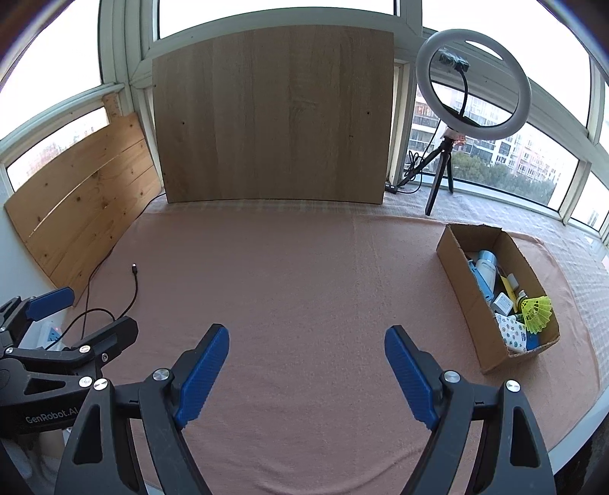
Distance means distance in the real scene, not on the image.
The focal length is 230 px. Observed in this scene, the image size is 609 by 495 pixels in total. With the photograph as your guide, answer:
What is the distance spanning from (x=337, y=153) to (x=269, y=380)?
439mm

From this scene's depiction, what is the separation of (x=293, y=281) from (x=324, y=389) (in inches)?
6.75

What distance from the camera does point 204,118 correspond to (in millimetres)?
418

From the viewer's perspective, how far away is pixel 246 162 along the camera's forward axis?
0.480m

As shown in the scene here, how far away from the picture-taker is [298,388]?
0.822 feet

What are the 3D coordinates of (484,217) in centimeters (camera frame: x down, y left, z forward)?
(-13.1, -49.6, 50.4)

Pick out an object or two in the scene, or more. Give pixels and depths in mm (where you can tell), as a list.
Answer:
- tripod (474, 83)
- wooden board (274, 118): 418 mm
- windows (274, 15)
- yellow shuttlecock (537, 310)
- cardboard box (495, 293)
- pine plank panel (83, 205)

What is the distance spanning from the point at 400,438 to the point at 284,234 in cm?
38.3

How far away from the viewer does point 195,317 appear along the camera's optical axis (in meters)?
0.317

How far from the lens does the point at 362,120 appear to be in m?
0.407

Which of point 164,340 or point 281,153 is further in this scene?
point 281,153

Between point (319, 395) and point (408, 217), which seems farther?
point (408, 217)

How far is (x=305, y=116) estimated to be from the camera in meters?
0.413

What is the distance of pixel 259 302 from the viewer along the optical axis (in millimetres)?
337

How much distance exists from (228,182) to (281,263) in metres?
0.268

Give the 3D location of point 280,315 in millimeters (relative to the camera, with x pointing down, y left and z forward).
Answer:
(71, 35, 322)

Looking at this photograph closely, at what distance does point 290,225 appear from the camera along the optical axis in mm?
460

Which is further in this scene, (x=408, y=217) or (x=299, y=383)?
(x=408, y=217)
